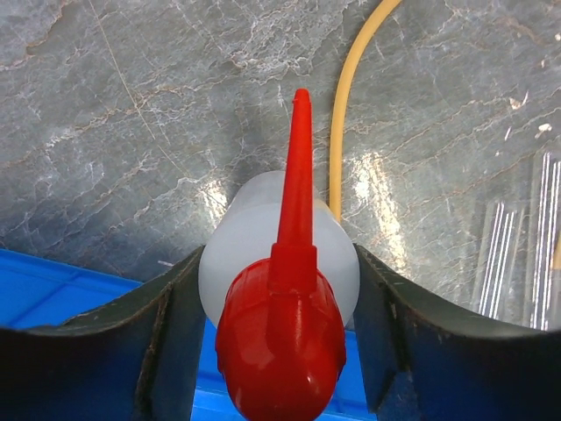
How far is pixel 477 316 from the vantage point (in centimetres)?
7.5

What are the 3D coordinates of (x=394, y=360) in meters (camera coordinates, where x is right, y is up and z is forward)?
(0.027, -0.037, 0.085)

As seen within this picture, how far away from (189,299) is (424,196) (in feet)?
0.542

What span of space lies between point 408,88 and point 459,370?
0.598ft

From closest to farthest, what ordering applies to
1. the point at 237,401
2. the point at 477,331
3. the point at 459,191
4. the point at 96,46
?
the point at 477,331
the point at 237,401
the point at 96,46
the point at 459,191

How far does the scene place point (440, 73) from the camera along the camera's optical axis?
0.201 metres

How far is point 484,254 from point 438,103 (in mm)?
105

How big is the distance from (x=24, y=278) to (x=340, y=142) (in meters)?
0.196

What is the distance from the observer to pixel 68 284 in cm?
19.5

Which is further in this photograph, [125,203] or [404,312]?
[125,203]

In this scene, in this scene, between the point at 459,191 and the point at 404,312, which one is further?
the point at 459,191

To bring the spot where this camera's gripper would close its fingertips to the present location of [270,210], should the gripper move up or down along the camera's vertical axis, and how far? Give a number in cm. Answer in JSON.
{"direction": "up", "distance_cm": 1.9}

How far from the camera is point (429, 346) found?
65mm

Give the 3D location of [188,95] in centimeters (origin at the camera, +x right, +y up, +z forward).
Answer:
(-5.6, 6.8, 19.9)

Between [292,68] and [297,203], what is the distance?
131 mm

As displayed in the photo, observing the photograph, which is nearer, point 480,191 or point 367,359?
point 367,359

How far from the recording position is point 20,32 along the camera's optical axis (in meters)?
0.189

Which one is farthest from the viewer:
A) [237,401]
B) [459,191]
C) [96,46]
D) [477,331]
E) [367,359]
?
[459,191]

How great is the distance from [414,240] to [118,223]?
190mm

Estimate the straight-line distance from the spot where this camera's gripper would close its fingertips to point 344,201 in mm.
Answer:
82

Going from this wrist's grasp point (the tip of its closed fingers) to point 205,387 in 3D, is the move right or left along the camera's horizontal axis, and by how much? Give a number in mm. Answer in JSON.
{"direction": "left", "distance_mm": 33}

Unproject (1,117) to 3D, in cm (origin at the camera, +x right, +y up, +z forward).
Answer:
(-16.6, 5.5, 19.9)

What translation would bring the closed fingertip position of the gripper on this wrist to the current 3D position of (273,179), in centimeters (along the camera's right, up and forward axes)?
(-0.5, 3.5, 3.0)

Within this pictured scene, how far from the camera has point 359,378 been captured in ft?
0.611

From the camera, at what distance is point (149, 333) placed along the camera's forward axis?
78 mm

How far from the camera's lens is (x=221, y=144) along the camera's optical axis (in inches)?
8.13

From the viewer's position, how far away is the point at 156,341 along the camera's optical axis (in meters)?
0.082
